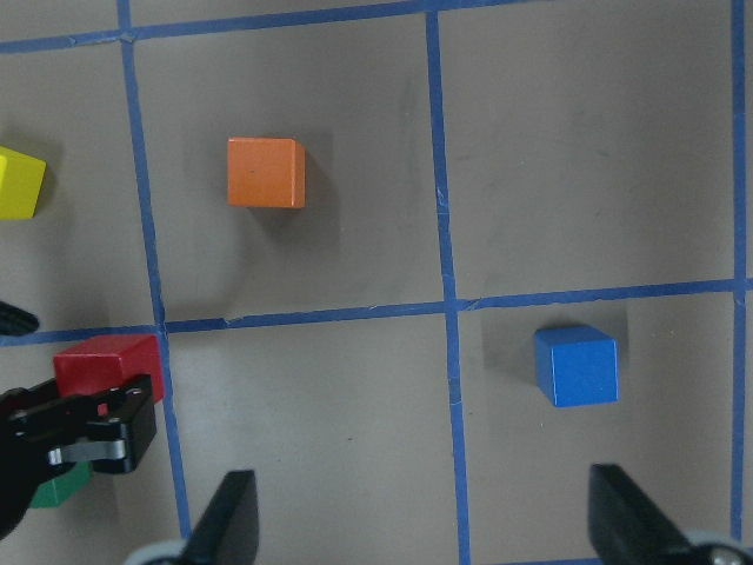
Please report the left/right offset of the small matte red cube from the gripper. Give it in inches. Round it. Left by 7 inches.
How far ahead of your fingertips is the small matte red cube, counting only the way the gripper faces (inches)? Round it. 7 inches.
